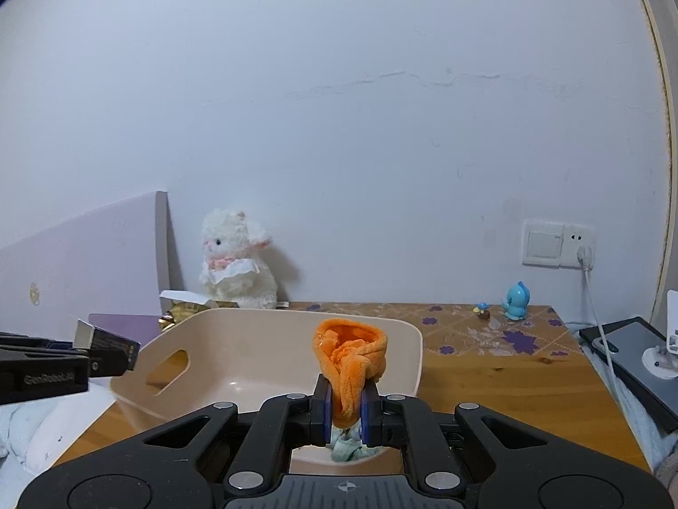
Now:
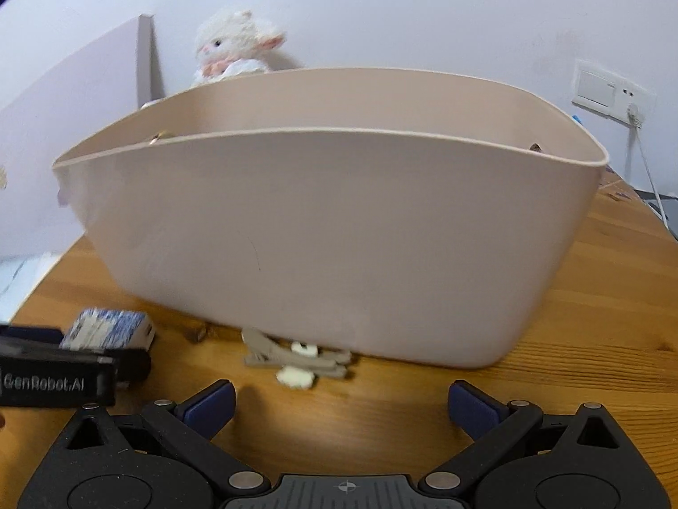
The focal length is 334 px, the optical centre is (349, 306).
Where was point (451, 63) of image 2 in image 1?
[410, 251]
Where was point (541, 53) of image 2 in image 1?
[489, 226]
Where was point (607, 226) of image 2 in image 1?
[523, 401]
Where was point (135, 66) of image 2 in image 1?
[154, 241]
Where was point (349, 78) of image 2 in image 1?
[302, 320]
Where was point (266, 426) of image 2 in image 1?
out of view
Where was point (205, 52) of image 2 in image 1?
[208, 249]
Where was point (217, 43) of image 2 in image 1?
[218, 242]
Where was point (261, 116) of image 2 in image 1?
[246, 340]
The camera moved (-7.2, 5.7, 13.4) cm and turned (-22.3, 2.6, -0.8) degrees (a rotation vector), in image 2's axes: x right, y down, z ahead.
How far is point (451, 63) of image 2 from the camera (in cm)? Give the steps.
Match in image 1: (410, 251)
Lens distortion: too large to triangulate
Depth ≈ 42.2 cm
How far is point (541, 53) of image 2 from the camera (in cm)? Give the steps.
Match in image 1: (489, 226)
Lens distortion: too large to triangulate
Depth ≈ 36.4 cm
